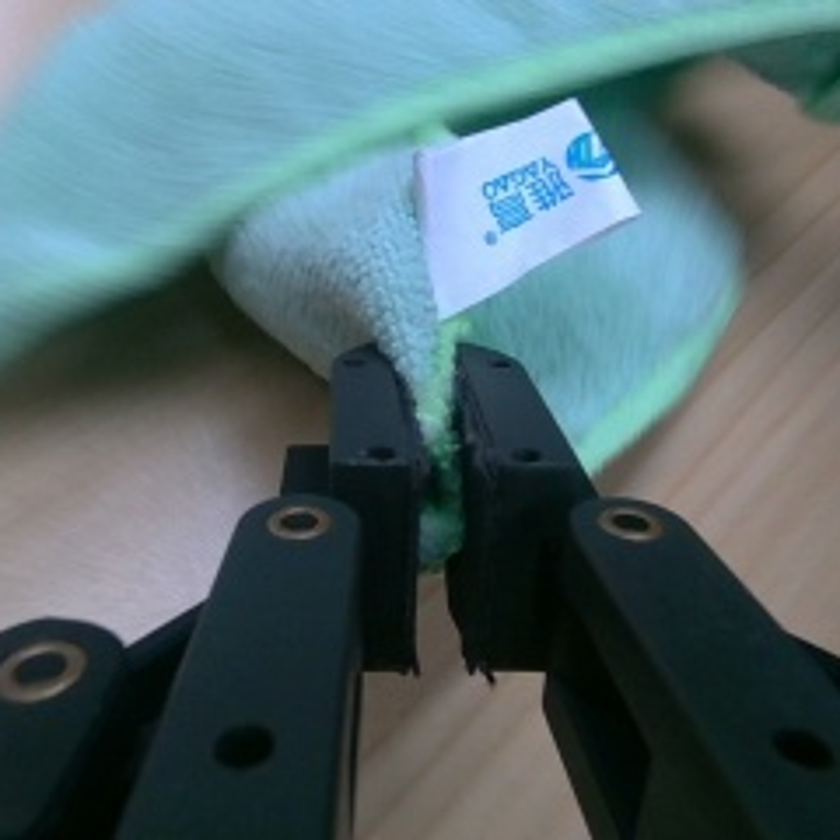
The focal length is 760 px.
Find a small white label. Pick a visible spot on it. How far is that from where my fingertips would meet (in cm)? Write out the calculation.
Where the fingertips would meet: at (439, 433), depth ~ 11.2 cm
Small white label: at (523, 194), depth ~ 12.1 cm
Ahead = object depth - fingertip depth = 12.1 - 11.2 = 0.9 cm
Right of the fingertips ~ 1.4 cm
Down from the fingertips ~ -3.8 cm
Distance = sqrt(ahead**2 + right**2 + down**2) = sqrt(0.9**2 + 1.4**2 + (-3.8)**2) = 4.1 cm
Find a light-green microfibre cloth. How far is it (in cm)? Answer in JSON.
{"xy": [215, 131], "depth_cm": 16.4}
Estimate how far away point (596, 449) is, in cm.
13.2
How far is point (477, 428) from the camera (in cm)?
9.1
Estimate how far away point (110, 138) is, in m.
0.168
